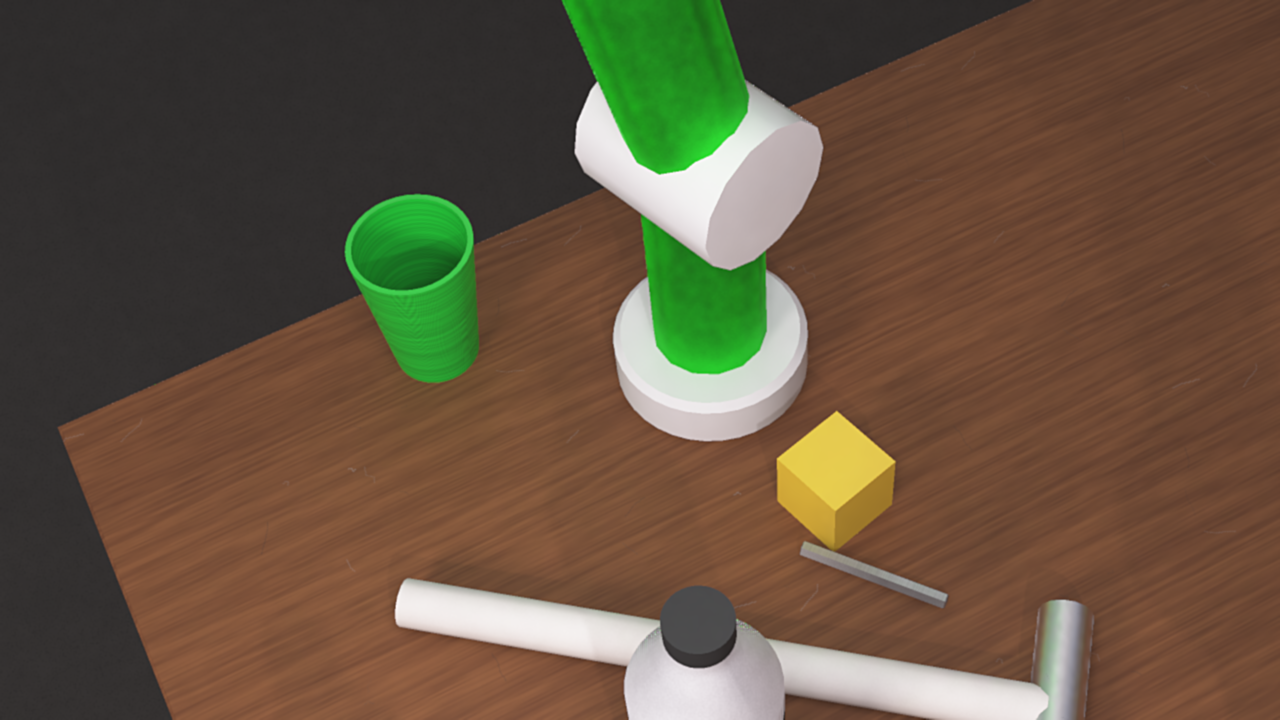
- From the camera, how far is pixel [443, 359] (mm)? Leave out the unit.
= 1015
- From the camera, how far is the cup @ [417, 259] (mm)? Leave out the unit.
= 1023
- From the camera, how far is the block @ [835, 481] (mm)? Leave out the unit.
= 930
